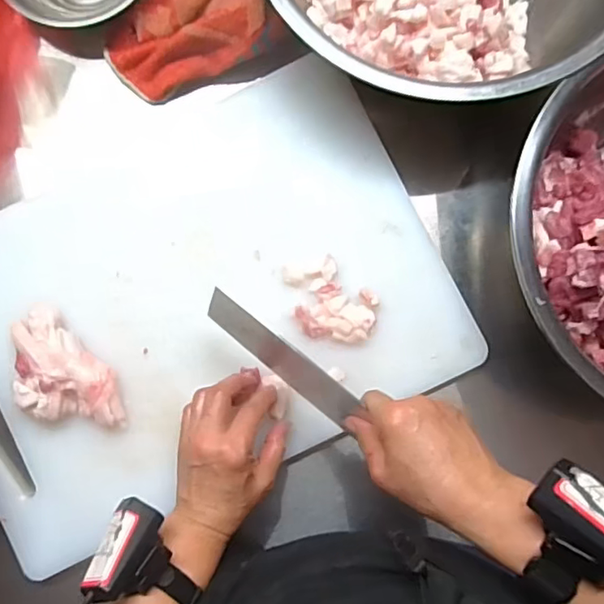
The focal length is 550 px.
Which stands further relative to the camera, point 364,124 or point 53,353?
point 364,124

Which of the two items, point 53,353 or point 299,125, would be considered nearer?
point 53,353

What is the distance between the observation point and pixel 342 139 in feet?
1.751

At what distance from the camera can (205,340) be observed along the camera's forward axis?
50.9 cm

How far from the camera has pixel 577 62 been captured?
1.535ft

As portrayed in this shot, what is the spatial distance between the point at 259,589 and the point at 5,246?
39.1cm

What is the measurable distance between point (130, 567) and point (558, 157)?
19.62 inches

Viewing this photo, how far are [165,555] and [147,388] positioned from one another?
0.162m

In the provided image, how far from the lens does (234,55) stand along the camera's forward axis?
20.51 inches

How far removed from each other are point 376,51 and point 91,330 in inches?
14.16

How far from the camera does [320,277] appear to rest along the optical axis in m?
0.518

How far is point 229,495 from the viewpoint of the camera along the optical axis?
0.425m

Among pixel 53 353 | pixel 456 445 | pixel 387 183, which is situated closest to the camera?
pixel 456 445

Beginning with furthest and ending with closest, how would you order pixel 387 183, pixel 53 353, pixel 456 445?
pixel 387 183 > pixel 53 353 > pixel 456 445

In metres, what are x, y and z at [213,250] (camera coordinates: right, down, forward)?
(-0.086, -0.048, 0.520)

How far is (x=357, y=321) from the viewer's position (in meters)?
0.511

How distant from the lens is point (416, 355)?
0.522 meters

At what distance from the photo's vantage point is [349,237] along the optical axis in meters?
0.531

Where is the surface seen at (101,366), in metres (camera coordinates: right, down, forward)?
(-0.187, 0.060, 0.488)

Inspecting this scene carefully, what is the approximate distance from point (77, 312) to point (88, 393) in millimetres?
82

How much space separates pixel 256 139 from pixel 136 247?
15.5cm

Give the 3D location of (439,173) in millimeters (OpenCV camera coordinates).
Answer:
(164, -155, 700)

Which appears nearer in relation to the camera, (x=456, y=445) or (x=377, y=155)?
(x=456, y=445)
